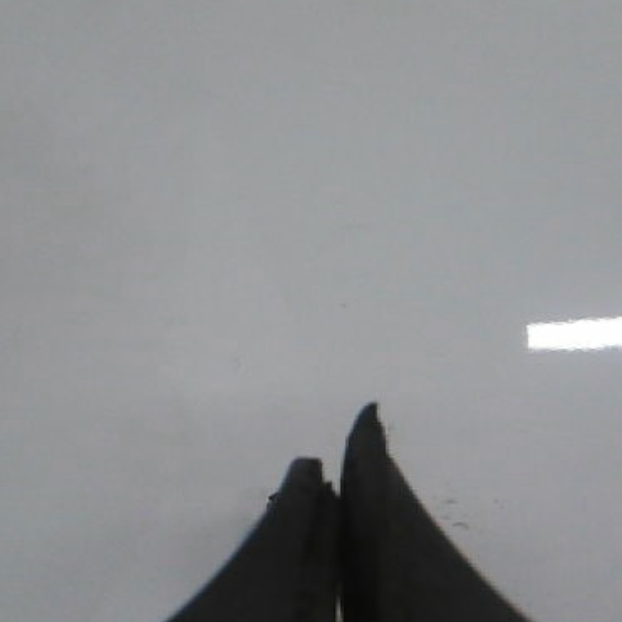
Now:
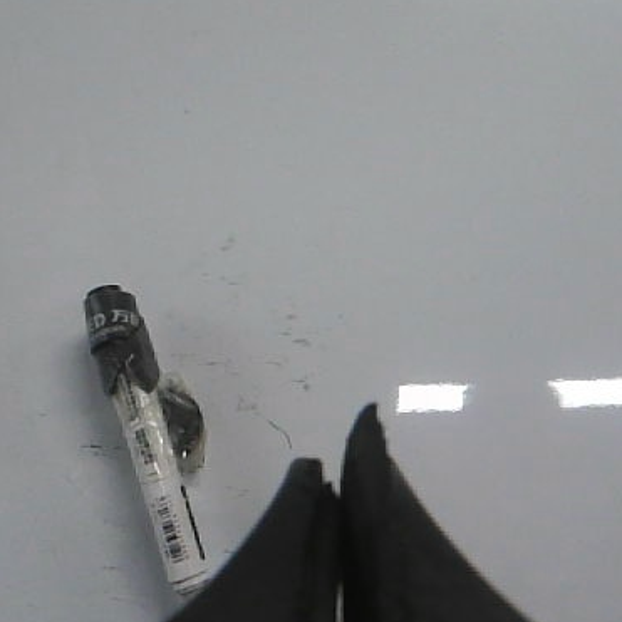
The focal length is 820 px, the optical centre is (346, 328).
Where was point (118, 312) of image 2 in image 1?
hidden
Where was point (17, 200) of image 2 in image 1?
[201, 397]
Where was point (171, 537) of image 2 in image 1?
out of view
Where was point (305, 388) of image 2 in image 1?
hidden
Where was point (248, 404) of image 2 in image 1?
hidden
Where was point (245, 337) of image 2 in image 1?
hidden
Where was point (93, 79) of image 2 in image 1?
[259, 279]
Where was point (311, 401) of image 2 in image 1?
hidden
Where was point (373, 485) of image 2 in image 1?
on the gripper
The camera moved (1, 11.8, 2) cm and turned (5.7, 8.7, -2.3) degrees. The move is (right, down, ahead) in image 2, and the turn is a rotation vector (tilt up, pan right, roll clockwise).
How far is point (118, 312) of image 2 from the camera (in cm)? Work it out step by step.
Same point in image 1: hidden, so can't triangulate
Estimated depth: about 30.4 cm
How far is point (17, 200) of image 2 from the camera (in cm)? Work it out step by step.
Same point in image 1: (201, 397)
Lens distortion: small
Without the rotation = (201, 397) rotated by (-5.7, -8.7, 2.3) degrees = (60, 476)
Parallax in y = 476 - 200 = 276 px
Pixels from centre = 476 - 328 = 148 px
Depth = (focal length * move down - pixels from centre * move ahead) / parallax = (820 * 11.8 - 148 * 2) / 276 = (9676 - 296) / 276 = 9380 / 276 = 34.0 cm
